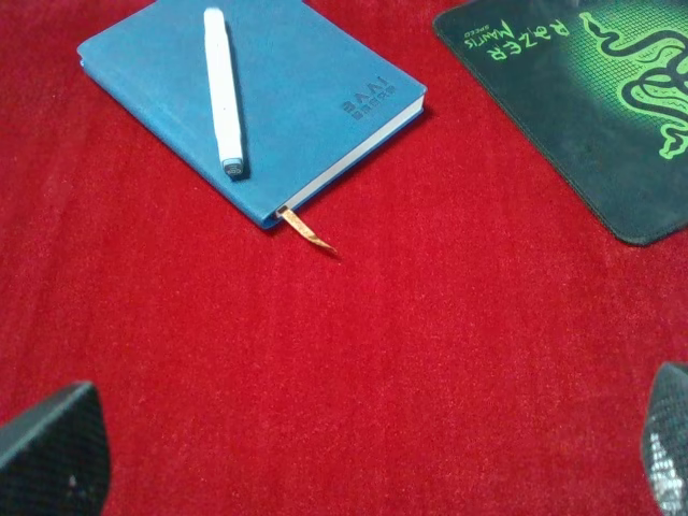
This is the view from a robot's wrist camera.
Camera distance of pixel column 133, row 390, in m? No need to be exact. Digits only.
0.35
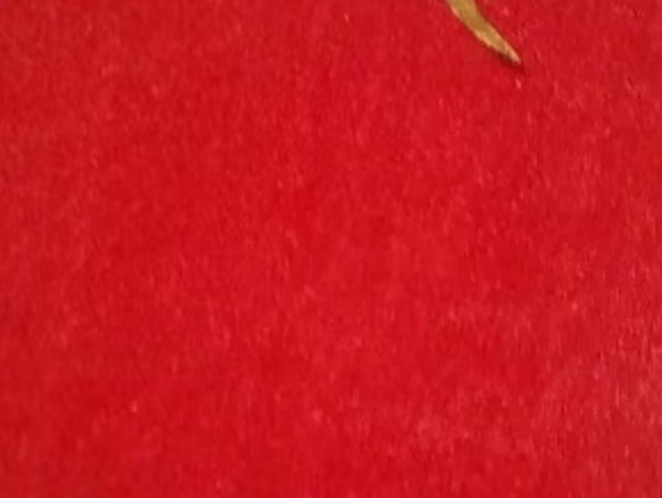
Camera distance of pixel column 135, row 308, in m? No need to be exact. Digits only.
0.37
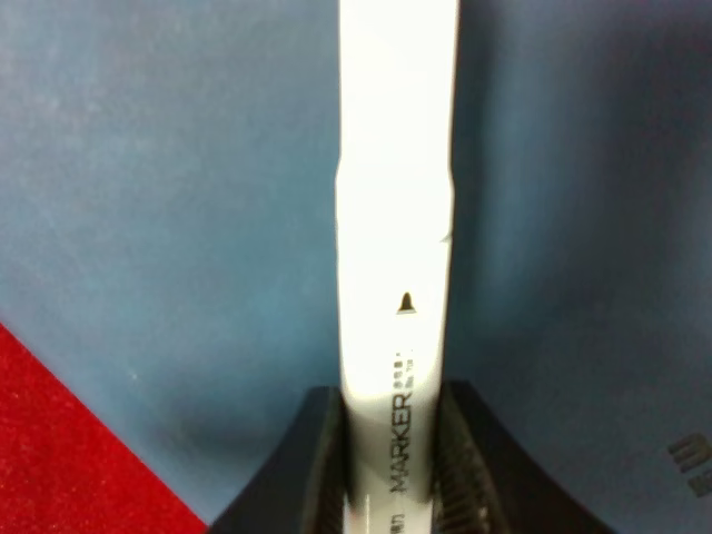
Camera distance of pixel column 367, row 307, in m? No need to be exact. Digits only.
0.10
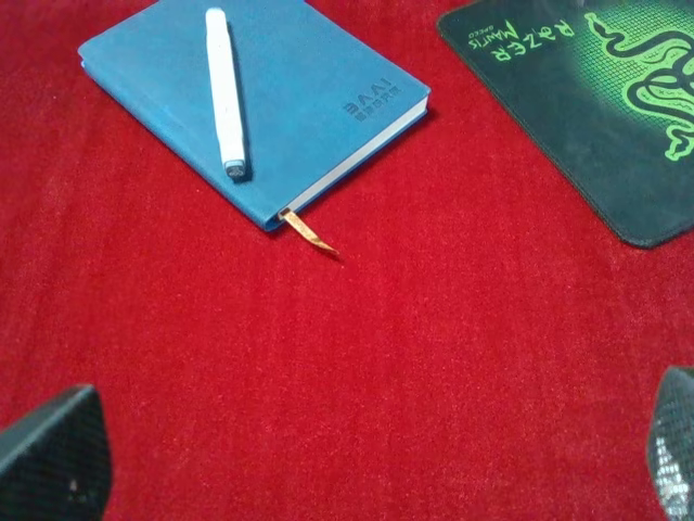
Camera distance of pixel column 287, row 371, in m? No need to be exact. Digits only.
0.36
